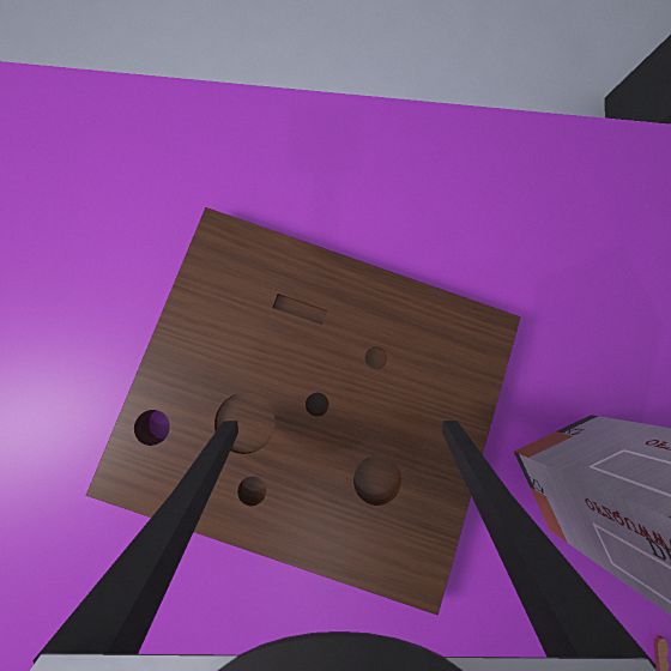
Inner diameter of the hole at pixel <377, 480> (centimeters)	2.8 cm
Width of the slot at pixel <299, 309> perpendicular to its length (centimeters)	1.0 cm
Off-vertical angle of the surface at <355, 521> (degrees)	90 degrees
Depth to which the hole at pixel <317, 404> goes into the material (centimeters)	1.5 cm
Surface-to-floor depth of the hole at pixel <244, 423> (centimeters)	0.4 cm
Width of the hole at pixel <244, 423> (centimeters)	3.5 cm
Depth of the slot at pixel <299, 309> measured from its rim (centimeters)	0.4 cm
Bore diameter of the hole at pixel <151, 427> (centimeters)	2.0 cm
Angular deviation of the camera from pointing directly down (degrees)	7 degrees
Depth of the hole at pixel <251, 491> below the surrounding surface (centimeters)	0.9 cm
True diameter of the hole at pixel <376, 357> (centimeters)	1.4 cm
